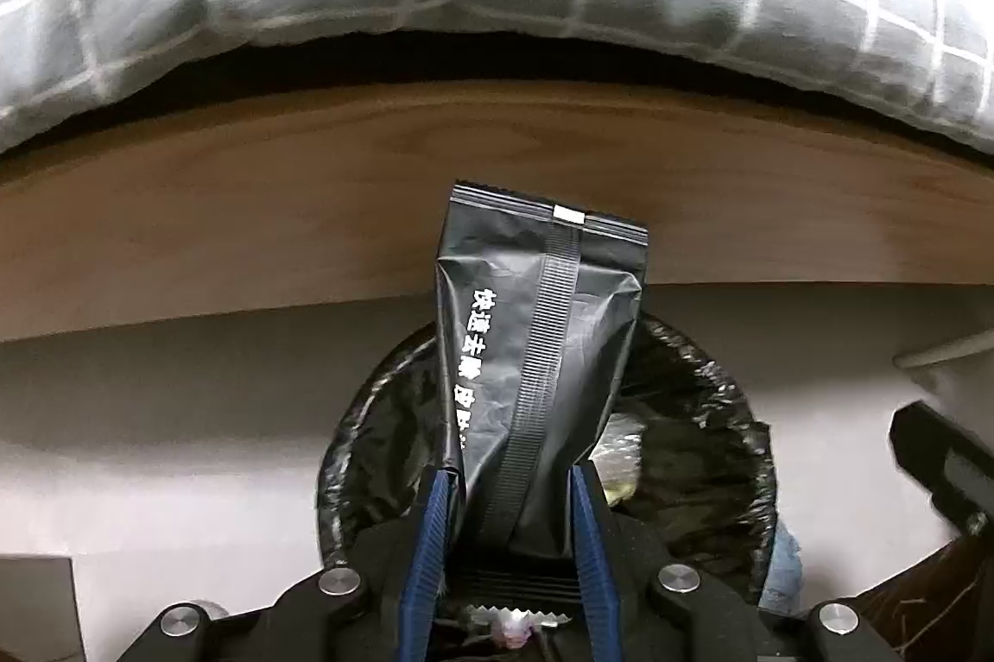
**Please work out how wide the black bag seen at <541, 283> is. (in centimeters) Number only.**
4.7

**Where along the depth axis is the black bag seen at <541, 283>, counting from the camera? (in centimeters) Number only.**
14.5

